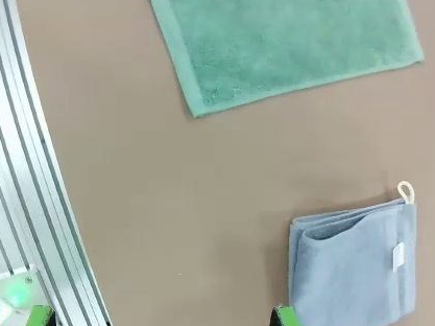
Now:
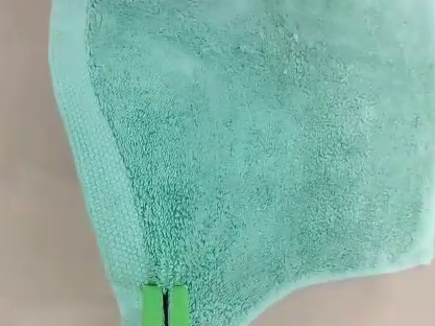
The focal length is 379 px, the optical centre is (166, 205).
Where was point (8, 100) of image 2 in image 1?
[120, 14]
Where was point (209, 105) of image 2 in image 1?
out of view
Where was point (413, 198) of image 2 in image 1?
[381, 25]
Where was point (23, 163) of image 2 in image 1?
[138, 46]
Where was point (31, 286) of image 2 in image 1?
[158, 122]
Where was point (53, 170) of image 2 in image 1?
[158, 46]
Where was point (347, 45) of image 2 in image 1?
out of view
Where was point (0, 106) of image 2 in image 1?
[115, 18]
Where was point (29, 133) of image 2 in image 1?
[138, 29]
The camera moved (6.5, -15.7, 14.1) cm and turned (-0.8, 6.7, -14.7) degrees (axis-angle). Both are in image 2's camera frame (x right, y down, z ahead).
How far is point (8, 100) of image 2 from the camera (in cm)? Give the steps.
In image 1: (120, 14)
Lens distortion: too large to triangulate
Depth ≈ 22.7 cm
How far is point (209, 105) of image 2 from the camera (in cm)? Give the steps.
In image 1: out of view, so can't triangulate
Depth ≈ 23.1 cm
